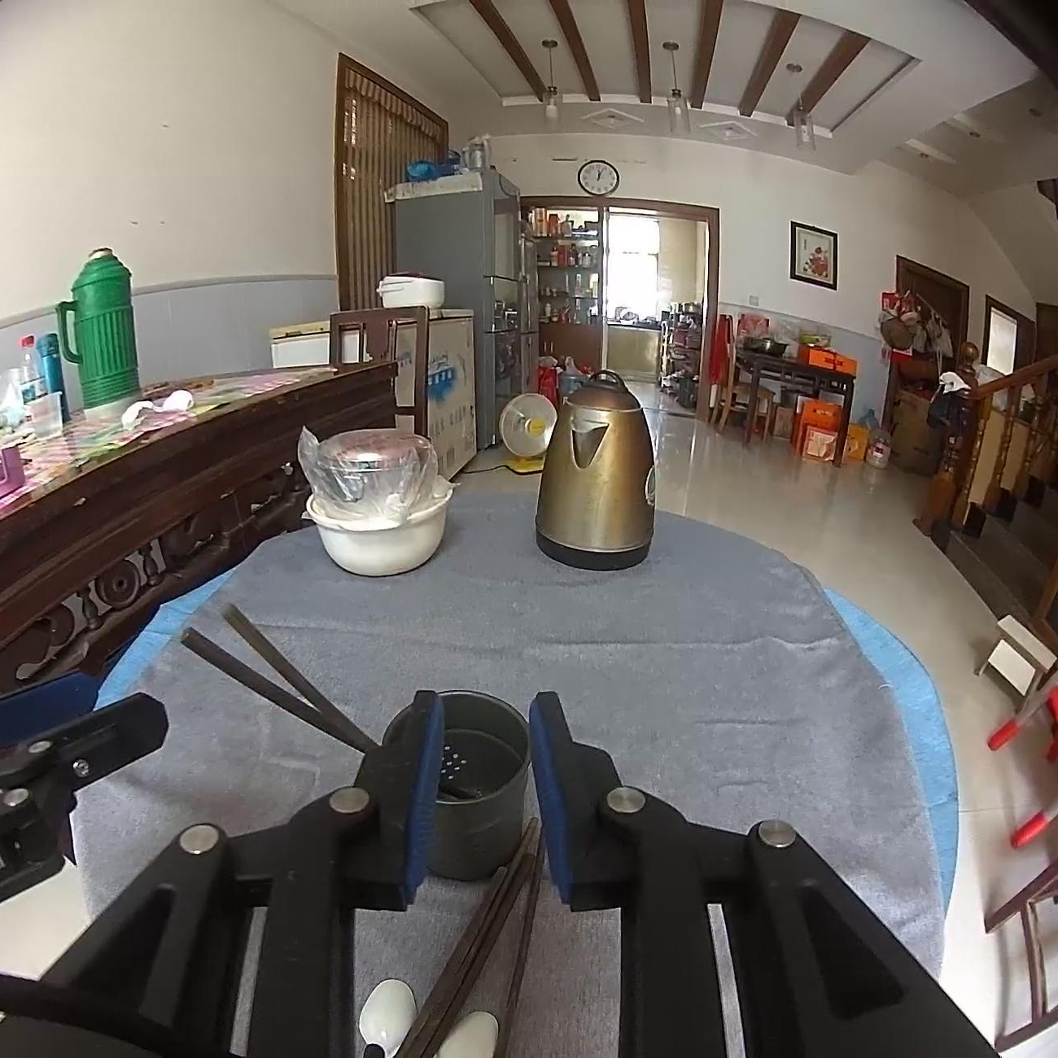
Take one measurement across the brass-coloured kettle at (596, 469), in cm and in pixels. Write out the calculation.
Real size ≈ 13.8 cm
Endpoints: (544, 466), (654, 473)
Apparent size = √((654 - 544)² + (473 - 466)²) = 110 px
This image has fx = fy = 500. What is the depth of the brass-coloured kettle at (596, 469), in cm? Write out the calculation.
Depth = focal length × real size / apparent size = 500 × 13.8 / 110 = 62.7 cm
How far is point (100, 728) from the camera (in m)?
0.11
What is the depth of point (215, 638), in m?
0.50
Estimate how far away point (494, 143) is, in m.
3.39
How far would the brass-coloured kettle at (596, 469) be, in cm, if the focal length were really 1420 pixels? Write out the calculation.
Depth = focal length × real size / apparent size = 1420 × 13.8 / 110 = 178.1 cm
